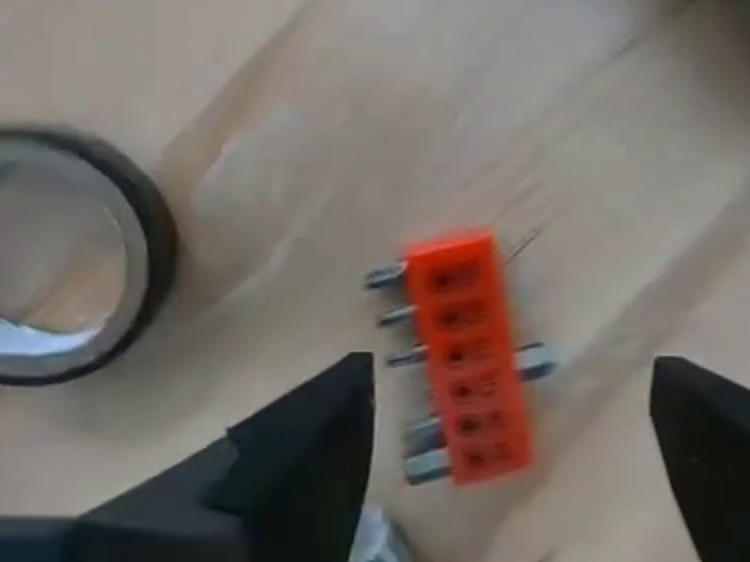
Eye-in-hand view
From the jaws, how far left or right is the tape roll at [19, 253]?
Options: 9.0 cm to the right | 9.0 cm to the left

9.0 cm to the left

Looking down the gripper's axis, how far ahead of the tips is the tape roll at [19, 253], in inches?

0.6 in.

